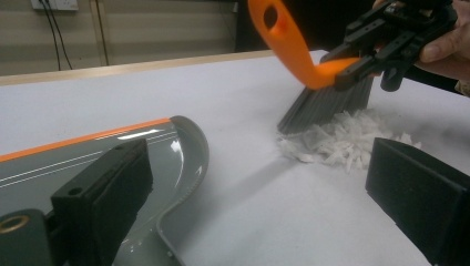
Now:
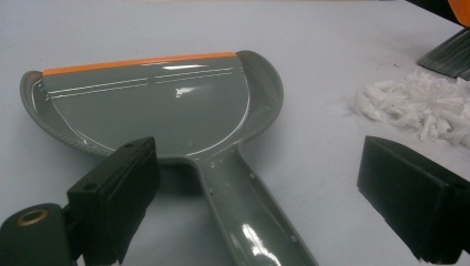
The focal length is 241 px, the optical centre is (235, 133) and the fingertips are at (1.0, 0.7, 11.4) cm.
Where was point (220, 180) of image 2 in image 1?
[138, 264]
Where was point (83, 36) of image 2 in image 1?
[6, 122]
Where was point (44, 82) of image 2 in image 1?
out of view
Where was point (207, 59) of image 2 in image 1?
[146, 127]
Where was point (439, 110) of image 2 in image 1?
[362, 143]
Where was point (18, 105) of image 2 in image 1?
out of view
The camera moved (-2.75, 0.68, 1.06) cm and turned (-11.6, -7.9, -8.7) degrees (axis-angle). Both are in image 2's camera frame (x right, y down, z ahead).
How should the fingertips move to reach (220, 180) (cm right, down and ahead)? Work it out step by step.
Same point in image 1: (138, 264)
Lens distortion: small
Corrected for the turn = (138, 264) rotated by (11.6, 7.9, 8.7) degrees = (168, 191)
Disparity in x = 168 − 220 = -52 px
Pixels from centre = 168 − 235 = -67 px
Depth = (focal length × move right − pixels from centre × move ahead) ÷ disparity = (241 × (-2.75) − (-67) × 1.06) ÷ (-52) = (-662.75 − (-71.02)) ÷ (-52) = -591.73 ÷ (-52) = 11.4 cm
Right of the camera = (x − centre x) × depth ÷ focal length = (220 − 235) × 11.4 ÷ 241 = -0.7 cm
Down from the camera = (y − centre y) × depth ÷ focal length = (180 − 133) × 11.4 ÷ 241 = 2.2 cm
From the fingertips = (right, down, depth) − fingertips = (-0.7, 2.2, 11.4) − (1.0, 0.7, 11.4) = (-1.7, 1.5, 0.0) cm
Is that point where the fingertips would close? maybe
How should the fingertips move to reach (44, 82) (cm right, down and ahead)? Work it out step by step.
Same point in image 1: out of view, so can't triangulate
Depth by eye ≈ 18.5 cm
Right of the camera = (x − centre x) × depth ÷ focal length = (44 − 235) × 18.5 ÷ 241 = -14.7 cm
Down from the camera = (y − centre y) × depth ÷ focal length = (82 − 133) × 18.5 ÷ 241 = -3.9 cm
From the fingertips = (right, down, depth) − fingertips = (-14.7, -3.9, 18.5) − (1.0, 0.7, 11.4) = (-15.7, -4.6, 7.1) cm
Is that point where the fingertips would close? no
